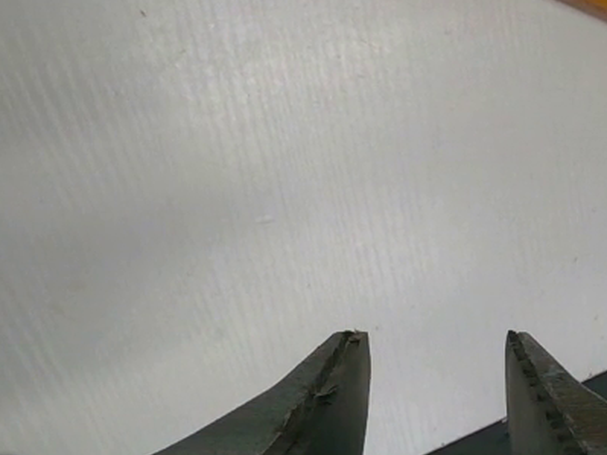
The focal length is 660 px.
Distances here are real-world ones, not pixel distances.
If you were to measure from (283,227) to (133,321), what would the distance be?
72mm

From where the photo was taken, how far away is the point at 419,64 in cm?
29.3

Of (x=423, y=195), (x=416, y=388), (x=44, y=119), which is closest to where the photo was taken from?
(x=44, y=119)

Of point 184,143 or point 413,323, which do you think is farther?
point 413,323

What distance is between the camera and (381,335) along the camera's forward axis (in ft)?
1.05

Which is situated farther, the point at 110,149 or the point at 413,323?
the point at 413,323

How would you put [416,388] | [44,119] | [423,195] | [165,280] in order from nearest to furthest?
[44,119] < [165,280] < [423,195] < [416,388]

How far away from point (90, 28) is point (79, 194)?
0.197 ft

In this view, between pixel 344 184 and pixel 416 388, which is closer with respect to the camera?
pixel 344 184

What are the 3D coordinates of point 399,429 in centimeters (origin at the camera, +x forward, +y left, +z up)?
(33.6, -5.0, -10.5)

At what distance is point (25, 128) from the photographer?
261mm

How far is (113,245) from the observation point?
0.911 ft

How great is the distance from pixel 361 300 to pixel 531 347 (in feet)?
0.63

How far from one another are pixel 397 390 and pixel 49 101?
199mm

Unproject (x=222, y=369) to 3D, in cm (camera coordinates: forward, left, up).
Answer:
(30.2, 3.4, -6.3)

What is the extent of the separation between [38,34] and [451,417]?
254mm

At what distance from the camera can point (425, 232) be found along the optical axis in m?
0.31

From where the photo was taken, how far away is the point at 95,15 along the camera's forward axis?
0.847ft

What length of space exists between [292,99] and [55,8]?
0.289ft

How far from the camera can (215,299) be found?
11.55 inches

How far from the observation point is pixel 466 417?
1.137 feet

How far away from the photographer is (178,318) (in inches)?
11.47

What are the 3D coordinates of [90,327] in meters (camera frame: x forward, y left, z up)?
(0.283, 0.082, -0.041)
